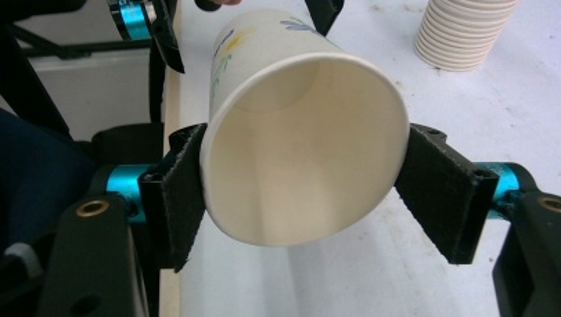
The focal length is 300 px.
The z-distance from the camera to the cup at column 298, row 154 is 124 millimeters.
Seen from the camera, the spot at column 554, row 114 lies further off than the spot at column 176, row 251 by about 192 millimeters.
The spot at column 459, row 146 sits 248 millimeters from the camera.
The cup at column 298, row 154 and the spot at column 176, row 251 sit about 64 millimeters from each other.
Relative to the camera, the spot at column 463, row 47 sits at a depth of 286 millimeters.
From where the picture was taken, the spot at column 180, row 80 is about 302 millimeters away.
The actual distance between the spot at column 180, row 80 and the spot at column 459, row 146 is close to 262 millimeters.
